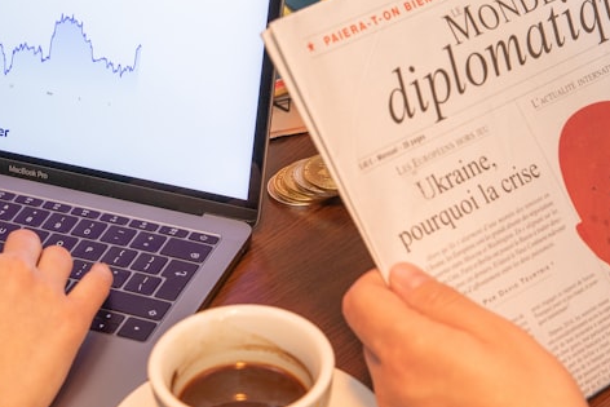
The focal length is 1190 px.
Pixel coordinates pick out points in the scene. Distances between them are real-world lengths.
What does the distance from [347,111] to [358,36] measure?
0.14 feet

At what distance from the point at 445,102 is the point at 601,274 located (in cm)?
14

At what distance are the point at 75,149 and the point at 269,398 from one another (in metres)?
0.31

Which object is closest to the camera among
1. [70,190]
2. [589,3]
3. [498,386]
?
[498,386]

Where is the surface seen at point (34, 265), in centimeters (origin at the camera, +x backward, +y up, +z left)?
(-78, -4, 18)

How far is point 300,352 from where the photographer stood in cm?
69

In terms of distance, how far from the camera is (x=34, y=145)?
3.03 feet

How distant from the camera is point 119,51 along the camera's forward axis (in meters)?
0.88

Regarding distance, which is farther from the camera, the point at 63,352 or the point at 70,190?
the point at 70,190

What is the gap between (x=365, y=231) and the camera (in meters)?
0.68

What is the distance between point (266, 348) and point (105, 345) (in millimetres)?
136

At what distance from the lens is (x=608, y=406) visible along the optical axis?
745mm

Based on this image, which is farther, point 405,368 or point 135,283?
point 135,283

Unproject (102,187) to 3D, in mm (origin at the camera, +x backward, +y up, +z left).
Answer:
(-908, 12, 156)

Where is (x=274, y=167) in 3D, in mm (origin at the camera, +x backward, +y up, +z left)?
(-996, 30, 26)

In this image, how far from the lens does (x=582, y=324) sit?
0.74 metres

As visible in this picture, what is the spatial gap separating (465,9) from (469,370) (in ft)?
0.71

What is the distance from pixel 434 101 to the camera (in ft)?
2.33

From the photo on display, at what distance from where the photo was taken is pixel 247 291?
0.85 meters

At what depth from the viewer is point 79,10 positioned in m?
0.89

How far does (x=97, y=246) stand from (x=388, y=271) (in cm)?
26

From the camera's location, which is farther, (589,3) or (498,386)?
(589,3)

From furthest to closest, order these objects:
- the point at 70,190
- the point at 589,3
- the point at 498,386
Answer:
the point at 70,190, the point at 589,3, the point at 498,386
